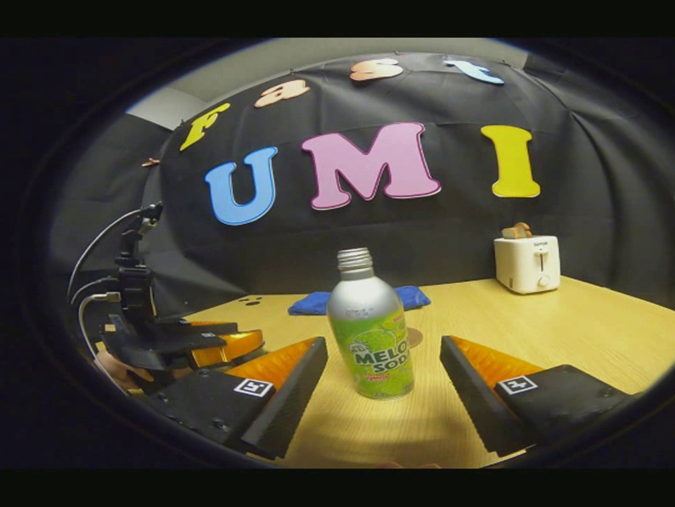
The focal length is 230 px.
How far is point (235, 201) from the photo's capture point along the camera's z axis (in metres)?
0.683

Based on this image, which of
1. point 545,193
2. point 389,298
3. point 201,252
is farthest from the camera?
point 201,252

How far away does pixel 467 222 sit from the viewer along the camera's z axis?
567mm

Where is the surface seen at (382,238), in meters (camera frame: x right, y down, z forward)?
(0.132, -0.052, 0.647)

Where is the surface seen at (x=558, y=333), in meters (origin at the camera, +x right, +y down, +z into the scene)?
(0.333, 0.143, 0.188)

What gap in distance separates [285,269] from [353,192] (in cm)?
36.6

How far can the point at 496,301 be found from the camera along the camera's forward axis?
399mm

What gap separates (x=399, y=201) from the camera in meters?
0.604

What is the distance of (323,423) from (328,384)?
0.079m

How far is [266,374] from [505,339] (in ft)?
1.112

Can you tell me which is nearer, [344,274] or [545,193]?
[344,274]

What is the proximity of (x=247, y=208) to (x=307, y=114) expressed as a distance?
407mm

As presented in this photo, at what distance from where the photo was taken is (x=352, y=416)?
0.175 metres

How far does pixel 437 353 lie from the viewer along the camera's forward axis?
0.272 m

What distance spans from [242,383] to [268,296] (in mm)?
783

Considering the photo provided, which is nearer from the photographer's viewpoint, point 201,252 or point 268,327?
point 268,327

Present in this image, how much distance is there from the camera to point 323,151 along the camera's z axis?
2.019 ft

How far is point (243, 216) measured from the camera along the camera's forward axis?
0.698 m

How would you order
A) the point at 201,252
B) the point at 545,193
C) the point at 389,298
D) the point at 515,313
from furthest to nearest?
1. the point at 201,252
2. the point at 545,193
3. the point at 515,313
4. the point at 389,298

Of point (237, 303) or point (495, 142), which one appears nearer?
point (495, 142)

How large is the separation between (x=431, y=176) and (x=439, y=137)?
0.149 m

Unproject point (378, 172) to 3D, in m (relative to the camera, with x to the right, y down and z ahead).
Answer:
(0.110, -0.266, 0.596)

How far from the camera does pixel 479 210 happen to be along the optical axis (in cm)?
54.6
